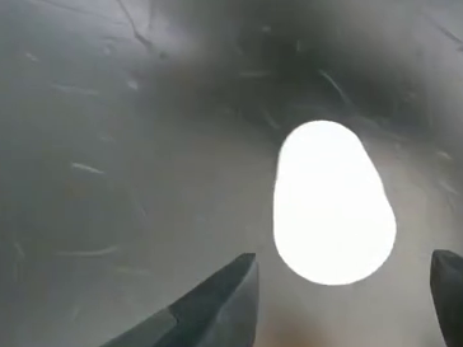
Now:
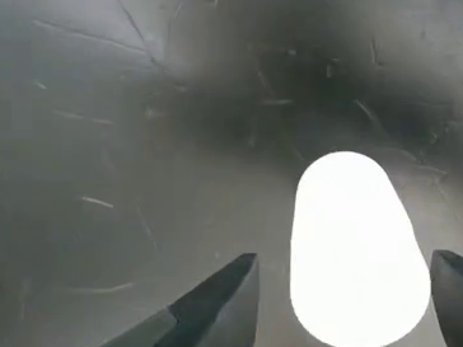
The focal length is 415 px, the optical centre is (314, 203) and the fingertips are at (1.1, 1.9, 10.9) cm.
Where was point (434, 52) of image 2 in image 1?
[393, 30]
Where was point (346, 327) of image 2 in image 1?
[322, 264]
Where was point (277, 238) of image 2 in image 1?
[259, 202]
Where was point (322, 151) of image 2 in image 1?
[300, 120]
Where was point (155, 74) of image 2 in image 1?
[140, 47]
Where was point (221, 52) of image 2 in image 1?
[204, 28]
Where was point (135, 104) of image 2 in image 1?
[121, 77]
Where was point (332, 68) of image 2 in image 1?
[301, 42]
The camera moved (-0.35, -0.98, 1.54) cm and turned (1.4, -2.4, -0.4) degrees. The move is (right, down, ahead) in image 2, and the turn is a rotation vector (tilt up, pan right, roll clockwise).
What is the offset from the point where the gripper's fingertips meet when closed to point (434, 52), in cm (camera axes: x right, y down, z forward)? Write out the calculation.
In image 1: (393, 30)
Lens distortion: small
Without the rotation = (393, 30) rotated by (-1.4, 2.4, 0.4) degrees = (411, 41)
Parallax in x = 411 - 434 = -23 px
Pixels from centre = 411 - 314 = 97 px
Depth = (focal length * move right - pixels from centre * move ahead) / parallax = (415 * (-0.35) - 97 * 1.54) / (-23) = (-145.25 - 149.38) / (-23) = -294.63 / (-23) = 12.8 cm
Right of the camera = (x - centre x) * depth / focal length = (434 - 314) * 12.8 / 415 = 3.7 cm
Down from the camera = (y - centre y) * depth / focal length = (52 - 203) * 12.8 / 415 = -4.7 cm
From the fingertips = (right, down, depth) - fingertips = (3.7, -4.7, 12.8) - (1.1, 1.9, 10.9) = (2.6, -6.6, 1.9) cm
Between the fingers? no
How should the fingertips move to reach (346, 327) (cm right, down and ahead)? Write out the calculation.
In image 1: (322, 264)
Lens distortion: small
Without the rotation = (322, 264) rotated by (-1.4, 2.4, 0.4) degrees = (339, 275)
Parallax in y = 275 - 327 = -52 px
Pixels from centre = 275 - 203 = 72 px
Depth = (focal length * move down - pixels from centre * move ahead) / parallax = (415 * (-0.98) - 72 * 1.54) / (-52) = (-406.7 - 110.88) / (-52) = -517.58 / (-52) = 10.0 cm
Right of the camera = (x - centre x) * depth / focal length = (346 - 314) * 10.0 / 415 = 0.8 cm
Down from the camera = (y - centre y) * depth / focal length = (327 - 203) * 10.0 / 415 = 3.0 cm
From the fingertips = (right, down, depth) - fingertips = (0.8, 3.0, 10.0) - (1.1, 1.9, 10.9) = (-0.3, 1.1, -0.9) cm
Between the fingers? yes
